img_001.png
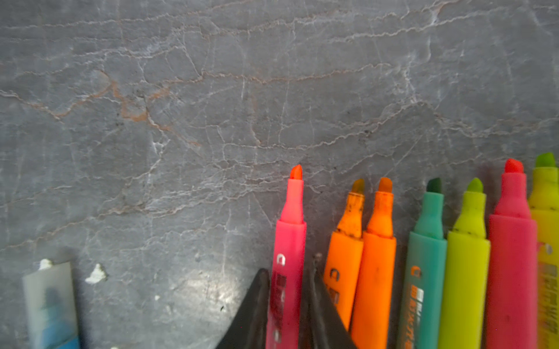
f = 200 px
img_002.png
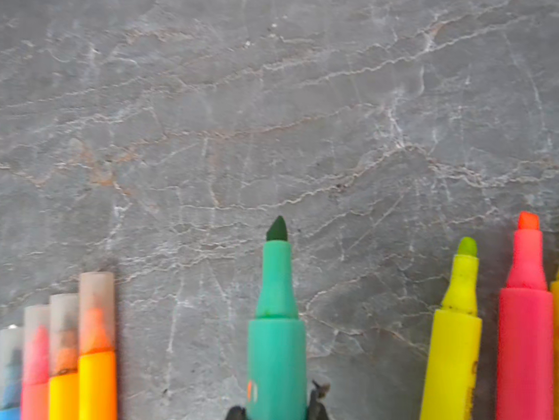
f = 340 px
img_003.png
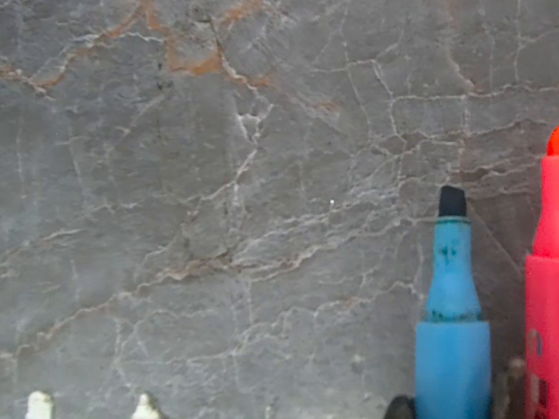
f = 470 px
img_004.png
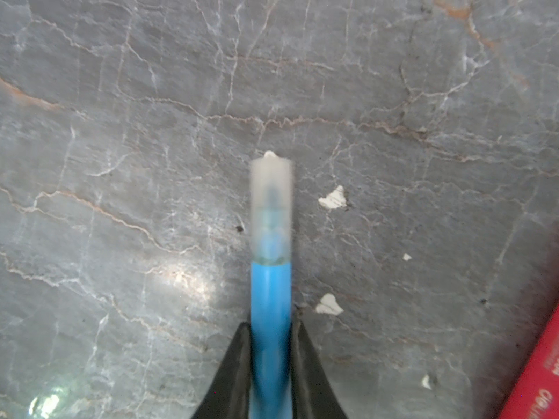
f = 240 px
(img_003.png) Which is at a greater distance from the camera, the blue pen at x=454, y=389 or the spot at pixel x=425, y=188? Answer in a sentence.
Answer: Of the blue pen at x=454, y=389 and the spot at pixel x=425, y=188, the more distant from the viewpoint is the spot at pixel x=425, y=188.
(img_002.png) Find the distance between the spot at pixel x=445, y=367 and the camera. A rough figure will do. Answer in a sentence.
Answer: The range from the camera to the spot at pixel x=445, y=367 is 11 cm.
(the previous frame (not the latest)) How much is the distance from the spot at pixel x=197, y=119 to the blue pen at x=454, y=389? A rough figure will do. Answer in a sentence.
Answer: The distance separating the spot at pixel x=197, y=119 and the blue pen at x=454, y=389 is roughly 9 cm.
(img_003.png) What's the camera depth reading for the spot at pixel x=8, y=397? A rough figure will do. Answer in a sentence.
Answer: The spot at pixel x=8, y=397 appears at a camera distance of 16 cm.
